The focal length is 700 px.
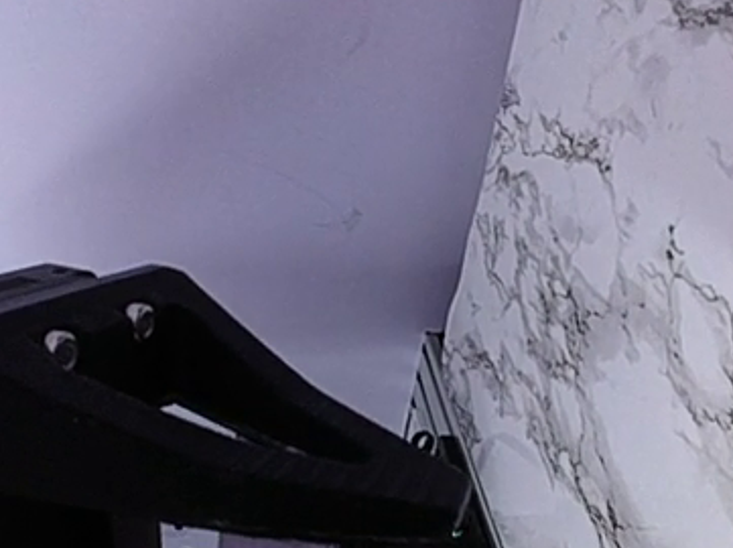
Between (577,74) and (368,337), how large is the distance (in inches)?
13.20

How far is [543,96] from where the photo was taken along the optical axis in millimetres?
395

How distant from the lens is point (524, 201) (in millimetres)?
411

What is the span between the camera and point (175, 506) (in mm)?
86

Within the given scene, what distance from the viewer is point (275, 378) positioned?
118mm

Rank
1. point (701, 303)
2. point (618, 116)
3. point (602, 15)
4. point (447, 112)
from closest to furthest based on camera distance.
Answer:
point (701, 303) < point (618, 116) < point (602, 15) < point (447, 112)

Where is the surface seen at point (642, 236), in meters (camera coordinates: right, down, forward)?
(0.113, -0.016, 0.272)

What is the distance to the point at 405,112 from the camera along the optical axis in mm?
522

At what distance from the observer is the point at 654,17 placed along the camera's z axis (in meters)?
0.271

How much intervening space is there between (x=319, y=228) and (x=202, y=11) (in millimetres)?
195

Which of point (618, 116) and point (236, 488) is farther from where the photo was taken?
point (618, 116)

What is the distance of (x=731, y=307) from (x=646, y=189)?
0.257 ft

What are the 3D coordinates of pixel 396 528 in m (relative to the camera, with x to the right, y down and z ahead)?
(0.004, 0.034, 0.089)

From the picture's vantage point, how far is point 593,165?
1.061 ft

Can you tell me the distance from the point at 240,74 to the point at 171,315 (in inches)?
16.03

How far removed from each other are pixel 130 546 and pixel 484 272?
1.198ft

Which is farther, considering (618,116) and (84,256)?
(84,256)

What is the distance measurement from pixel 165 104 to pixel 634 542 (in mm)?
429

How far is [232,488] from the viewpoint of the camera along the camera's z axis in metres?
0.086

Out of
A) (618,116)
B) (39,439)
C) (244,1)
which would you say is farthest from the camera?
(244,1)

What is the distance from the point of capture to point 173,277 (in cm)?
13.5

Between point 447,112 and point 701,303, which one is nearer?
point 701,303

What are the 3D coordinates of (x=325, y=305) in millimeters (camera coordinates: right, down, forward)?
(-35, 27, 600)
